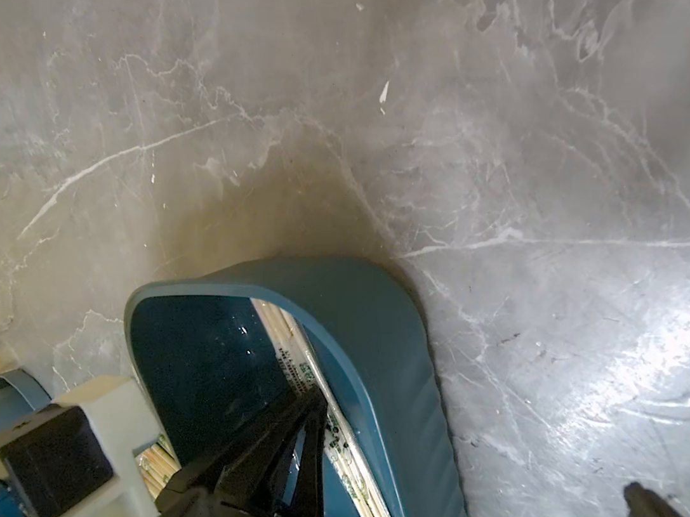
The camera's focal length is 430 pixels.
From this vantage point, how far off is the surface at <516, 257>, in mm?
172 millimetres.
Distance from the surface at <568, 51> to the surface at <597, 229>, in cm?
6.0 centimetres.
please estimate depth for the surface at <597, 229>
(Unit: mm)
150 millimetres.
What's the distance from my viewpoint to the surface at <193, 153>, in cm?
27.1 centimetres.
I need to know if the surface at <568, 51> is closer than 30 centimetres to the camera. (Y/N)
Y.
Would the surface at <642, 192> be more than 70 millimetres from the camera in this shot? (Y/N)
Y.
